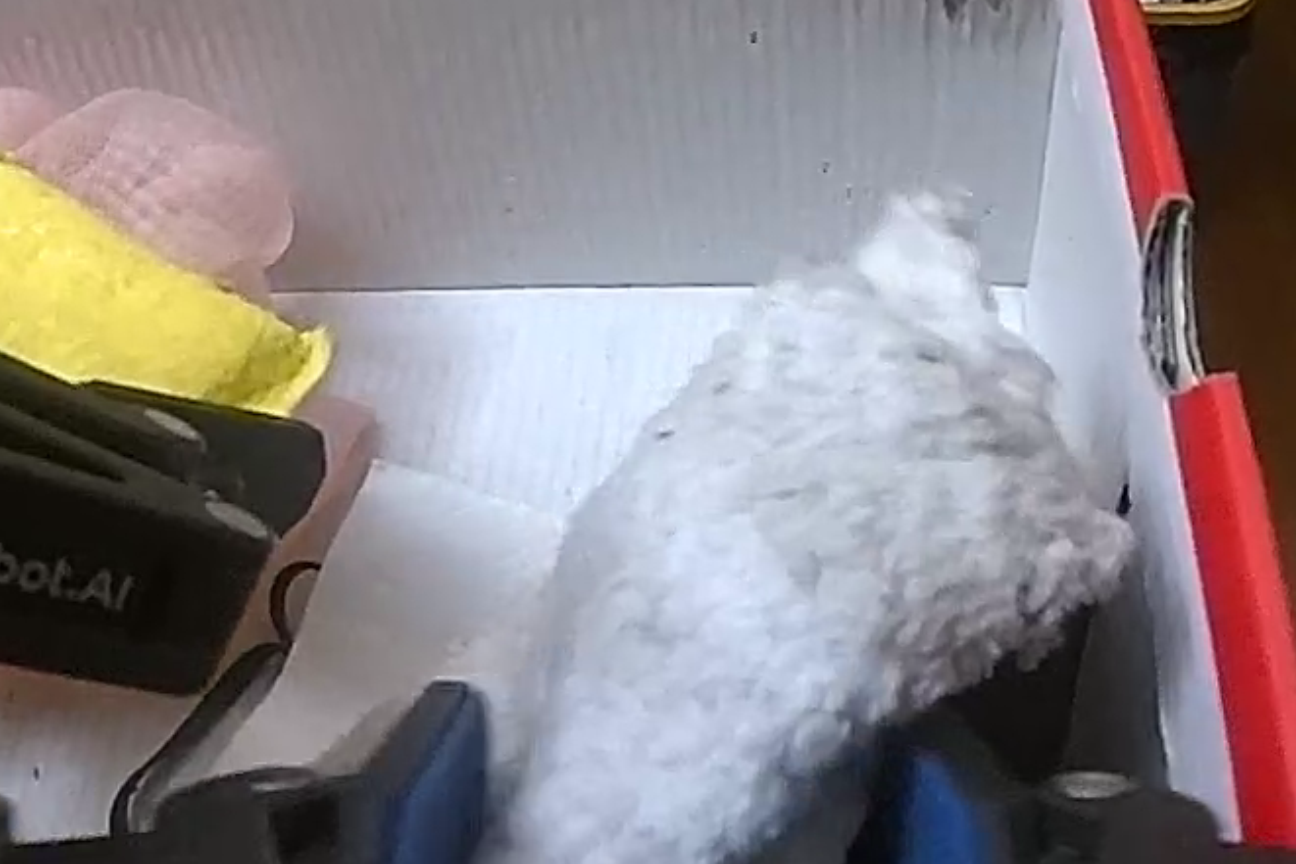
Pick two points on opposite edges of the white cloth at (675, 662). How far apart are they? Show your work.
Actual span ≈ 3.8 cm
Endpoints: (555, 553), (855, 826)
Span in the image = sqrt((855 - 555)^2 + (826 - 553)^2) = 406 px
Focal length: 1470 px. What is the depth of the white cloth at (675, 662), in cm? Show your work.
Depth = focal length * actual span / span in the image = 1470 * 3.8 / 406 = 13.8 cm
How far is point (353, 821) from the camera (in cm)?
9.9
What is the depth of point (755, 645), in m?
0.123
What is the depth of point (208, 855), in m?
0.085
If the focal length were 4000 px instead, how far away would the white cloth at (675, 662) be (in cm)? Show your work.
Depth = focal length * actual span / span in the image = 4000 * 3.8 / 406 = 37.4 cm
